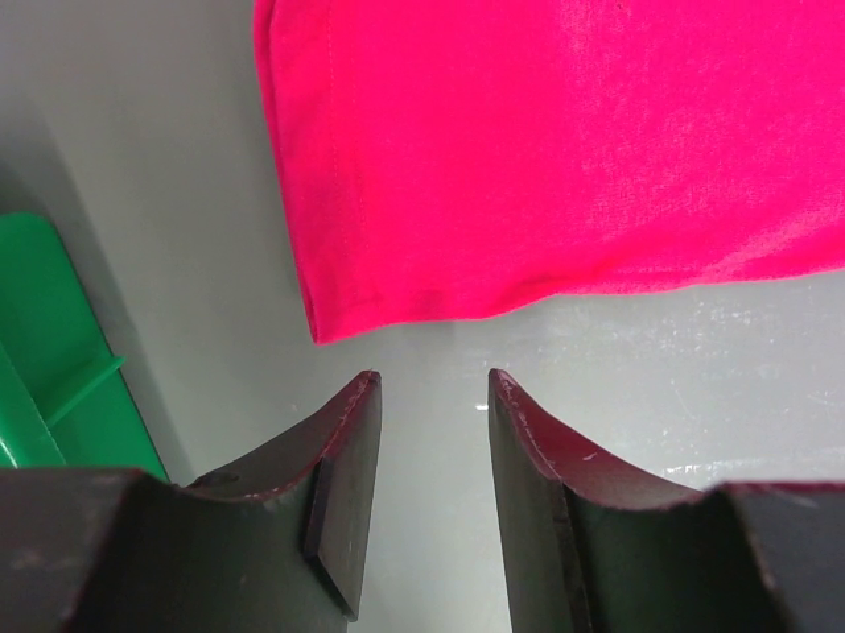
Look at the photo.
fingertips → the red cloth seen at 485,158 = 6.7 centimeters
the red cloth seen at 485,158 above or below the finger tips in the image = above
